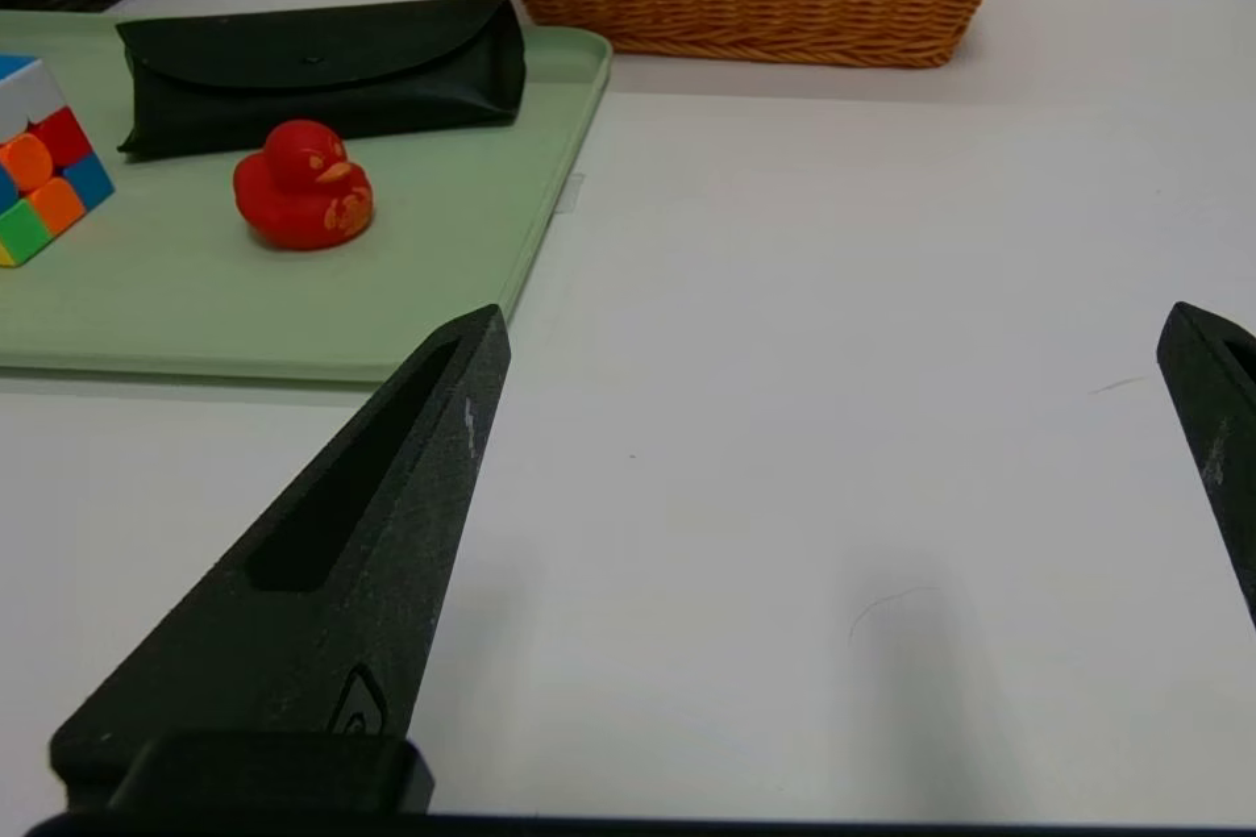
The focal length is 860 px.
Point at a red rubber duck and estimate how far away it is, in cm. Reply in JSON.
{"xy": [303, 190], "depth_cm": 29.5}
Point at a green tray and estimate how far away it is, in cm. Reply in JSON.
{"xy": [150, 295], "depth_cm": 28.8}
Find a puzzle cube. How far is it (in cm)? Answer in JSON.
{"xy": [9, 180], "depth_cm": 29.3}
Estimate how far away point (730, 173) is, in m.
0.357
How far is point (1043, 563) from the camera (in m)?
0.218
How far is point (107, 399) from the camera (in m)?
0.253
